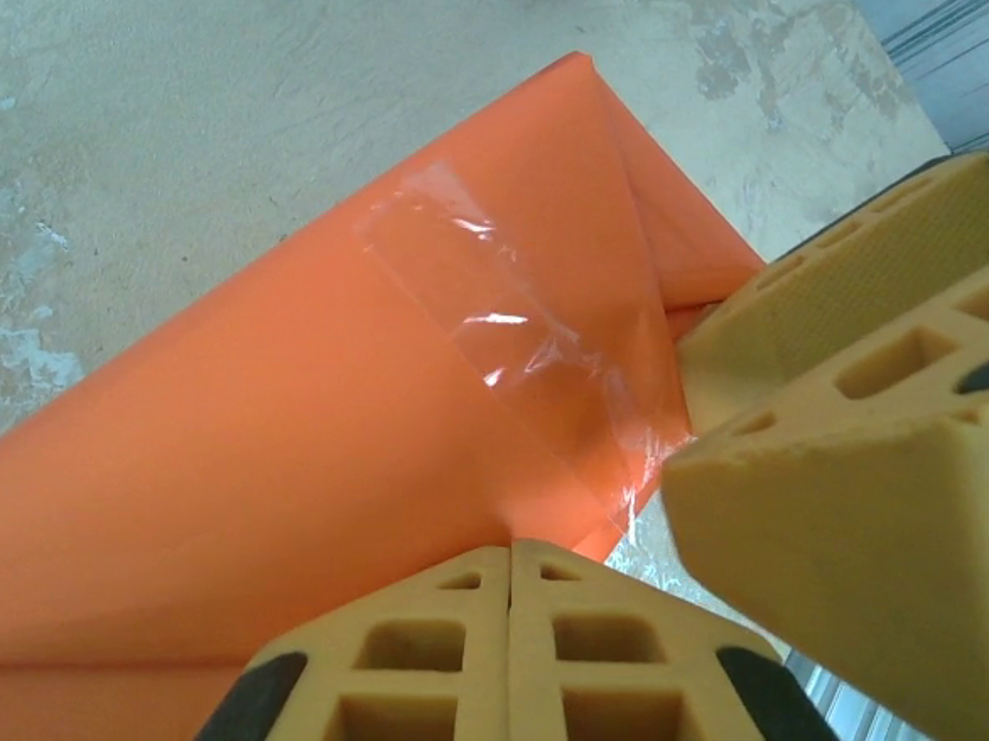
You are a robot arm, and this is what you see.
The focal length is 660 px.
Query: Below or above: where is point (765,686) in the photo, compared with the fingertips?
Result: below
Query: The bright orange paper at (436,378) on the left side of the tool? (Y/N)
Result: Y
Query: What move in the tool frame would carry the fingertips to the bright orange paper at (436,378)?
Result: 0.4 inches to the left / 1.0 inches up / 0.4 inches forward
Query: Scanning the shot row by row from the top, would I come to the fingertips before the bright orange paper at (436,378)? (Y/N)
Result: N
